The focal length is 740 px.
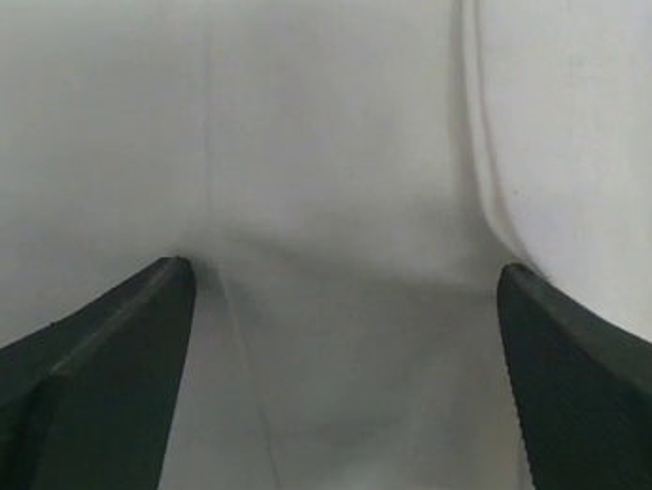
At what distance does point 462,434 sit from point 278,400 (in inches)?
1.59

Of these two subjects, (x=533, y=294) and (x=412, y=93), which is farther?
(x=412, y=93)

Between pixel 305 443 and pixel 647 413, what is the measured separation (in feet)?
0.317

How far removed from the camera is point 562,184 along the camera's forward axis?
155 mm

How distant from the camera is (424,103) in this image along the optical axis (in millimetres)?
153

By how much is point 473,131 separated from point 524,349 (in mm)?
47

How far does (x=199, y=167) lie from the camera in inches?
6.10

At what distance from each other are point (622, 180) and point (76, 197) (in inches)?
4.56

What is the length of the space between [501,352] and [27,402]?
0.105 m

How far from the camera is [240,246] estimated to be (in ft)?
0.509

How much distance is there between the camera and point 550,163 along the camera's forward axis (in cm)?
15.5

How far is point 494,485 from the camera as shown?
0.165m

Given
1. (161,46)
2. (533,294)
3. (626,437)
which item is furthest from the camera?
(161,46)

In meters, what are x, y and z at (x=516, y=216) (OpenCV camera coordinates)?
(0.040, -0.006, 0.154)

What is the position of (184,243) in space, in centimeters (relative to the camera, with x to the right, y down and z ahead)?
(-3.0, -0.1, 15.6)

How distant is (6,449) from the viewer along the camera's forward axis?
76 millimetres

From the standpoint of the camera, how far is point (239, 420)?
16.2 centimetres

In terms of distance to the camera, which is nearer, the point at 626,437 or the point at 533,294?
the point at 626,437

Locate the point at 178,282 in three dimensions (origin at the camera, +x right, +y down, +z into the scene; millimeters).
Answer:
(-28, 7, 144)

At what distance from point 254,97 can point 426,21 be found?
0.129 ft

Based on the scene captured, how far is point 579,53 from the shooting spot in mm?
153

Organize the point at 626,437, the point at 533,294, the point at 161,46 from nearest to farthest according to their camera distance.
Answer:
the point at 626,437
the point at 533,294
the point at 161,46

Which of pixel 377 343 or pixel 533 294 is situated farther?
pixel 377 343
